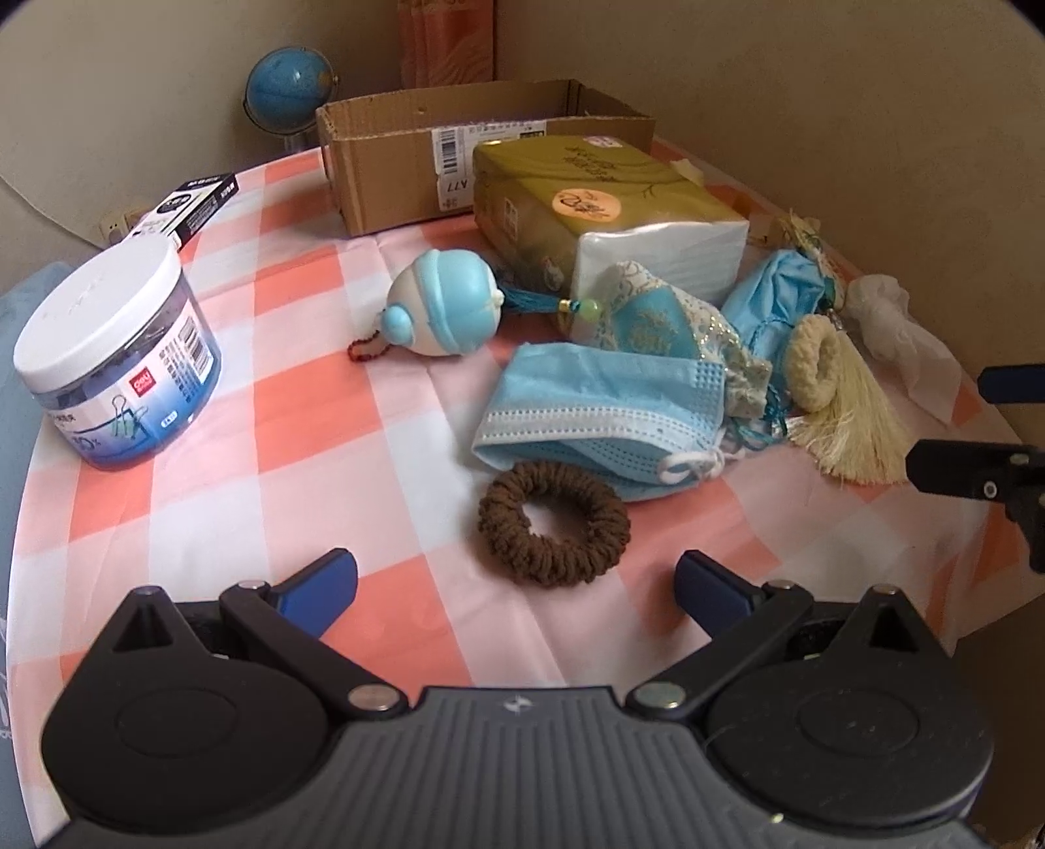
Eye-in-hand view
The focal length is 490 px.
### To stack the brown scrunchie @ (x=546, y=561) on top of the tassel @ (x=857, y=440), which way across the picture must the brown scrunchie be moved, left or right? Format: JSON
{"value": "right"}

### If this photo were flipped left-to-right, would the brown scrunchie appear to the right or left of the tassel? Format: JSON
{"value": "right"}

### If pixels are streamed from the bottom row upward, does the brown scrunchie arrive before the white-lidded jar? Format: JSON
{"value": "yes"}

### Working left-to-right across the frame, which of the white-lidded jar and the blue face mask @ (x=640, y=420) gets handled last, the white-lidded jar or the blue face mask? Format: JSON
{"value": "the blue face mask"}

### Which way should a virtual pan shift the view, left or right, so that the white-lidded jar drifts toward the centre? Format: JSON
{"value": "left"}

